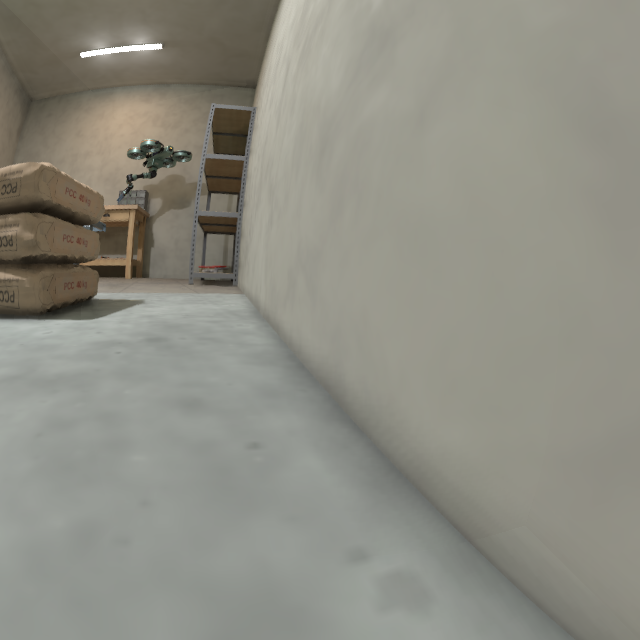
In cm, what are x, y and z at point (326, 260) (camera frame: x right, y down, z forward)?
(0.6, -5.9, 29.7)

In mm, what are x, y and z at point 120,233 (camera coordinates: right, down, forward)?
(-2731, -1184, 3424)

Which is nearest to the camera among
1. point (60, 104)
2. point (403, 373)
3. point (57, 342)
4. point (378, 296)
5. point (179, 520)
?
point (179, 520)

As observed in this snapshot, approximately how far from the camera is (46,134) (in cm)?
267.5

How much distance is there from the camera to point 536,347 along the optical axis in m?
0.085

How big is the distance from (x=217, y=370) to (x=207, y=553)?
0.241m

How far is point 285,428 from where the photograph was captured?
207 mm

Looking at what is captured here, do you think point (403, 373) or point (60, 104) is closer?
point (403, 373)

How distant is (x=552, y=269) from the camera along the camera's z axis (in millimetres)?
78

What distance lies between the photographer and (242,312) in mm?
811

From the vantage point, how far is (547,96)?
6.6 centimetres

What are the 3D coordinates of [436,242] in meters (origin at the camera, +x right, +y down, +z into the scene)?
(0.057, -0.038, 0.139)

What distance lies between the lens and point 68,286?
606 mm

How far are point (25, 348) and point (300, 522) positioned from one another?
435mm

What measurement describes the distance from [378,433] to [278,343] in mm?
308

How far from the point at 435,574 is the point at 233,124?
10.577ft

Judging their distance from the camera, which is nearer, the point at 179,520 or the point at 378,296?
the point at 179,520

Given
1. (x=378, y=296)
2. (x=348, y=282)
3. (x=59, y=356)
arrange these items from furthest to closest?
(x=59, y=356) → (x=348, y=282) → (x=378, y=296)

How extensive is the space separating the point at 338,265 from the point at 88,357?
1.040 ft

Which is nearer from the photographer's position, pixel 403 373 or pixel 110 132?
pixel 403 373

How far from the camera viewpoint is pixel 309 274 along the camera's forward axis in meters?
0.355

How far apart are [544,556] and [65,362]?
0.428 metres

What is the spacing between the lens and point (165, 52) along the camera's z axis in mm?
2438
